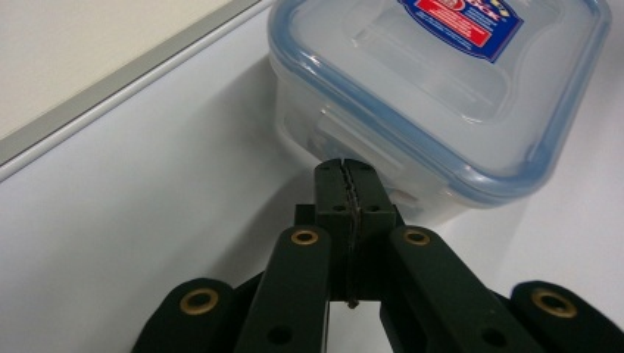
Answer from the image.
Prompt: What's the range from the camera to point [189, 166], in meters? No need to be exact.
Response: 0.12 meters

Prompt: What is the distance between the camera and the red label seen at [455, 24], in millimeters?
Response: 105 millimeters

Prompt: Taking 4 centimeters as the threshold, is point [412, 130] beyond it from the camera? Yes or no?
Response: yes

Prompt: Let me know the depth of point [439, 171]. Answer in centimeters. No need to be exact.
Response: 9 centimeters

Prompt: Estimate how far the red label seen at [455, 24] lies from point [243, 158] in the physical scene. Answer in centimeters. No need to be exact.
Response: 9 centimeters

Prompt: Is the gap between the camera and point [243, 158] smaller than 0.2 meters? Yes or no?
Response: yes

